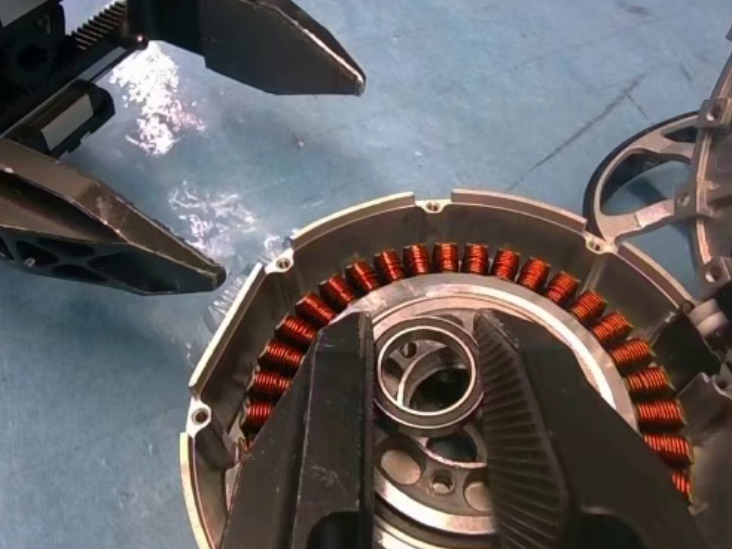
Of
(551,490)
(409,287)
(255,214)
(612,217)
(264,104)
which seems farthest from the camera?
(264,104)

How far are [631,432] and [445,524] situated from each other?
0.04 m

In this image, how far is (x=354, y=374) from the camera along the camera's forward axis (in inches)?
3.04

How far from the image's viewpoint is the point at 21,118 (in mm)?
146

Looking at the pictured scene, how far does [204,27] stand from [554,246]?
11.5 centimetres

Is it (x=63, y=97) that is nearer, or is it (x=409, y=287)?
(x=409, y=287)

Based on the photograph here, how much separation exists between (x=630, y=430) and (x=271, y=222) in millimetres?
121

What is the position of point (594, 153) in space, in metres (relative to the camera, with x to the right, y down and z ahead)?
(0.070, -0.037, 0.179)

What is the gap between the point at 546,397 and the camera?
0.07 meters

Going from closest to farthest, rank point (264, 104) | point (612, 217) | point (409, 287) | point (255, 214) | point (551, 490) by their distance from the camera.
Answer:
point (551, 490) < point (409, 287) < point (612, 217) < point (255, 214) < point (264, 104)

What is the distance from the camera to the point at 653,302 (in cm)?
11.5

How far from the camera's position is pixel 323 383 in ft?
0.25

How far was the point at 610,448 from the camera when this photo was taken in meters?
0.07

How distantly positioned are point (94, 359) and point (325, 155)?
0.293 feet

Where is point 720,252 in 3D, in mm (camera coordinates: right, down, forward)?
(64, -4, 106)

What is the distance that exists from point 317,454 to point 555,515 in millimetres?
26

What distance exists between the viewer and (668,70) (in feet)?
0.66

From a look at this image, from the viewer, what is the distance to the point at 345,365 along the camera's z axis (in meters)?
0.08

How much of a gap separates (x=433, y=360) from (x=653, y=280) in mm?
47

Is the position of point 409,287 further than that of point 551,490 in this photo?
Yes

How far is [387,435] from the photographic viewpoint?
0.10 metres

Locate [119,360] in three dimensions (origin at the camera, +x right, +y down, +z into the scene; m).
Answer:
(-0.061, 0.021, 0.143)

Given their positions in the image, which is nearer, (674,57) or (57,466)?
(57,466)
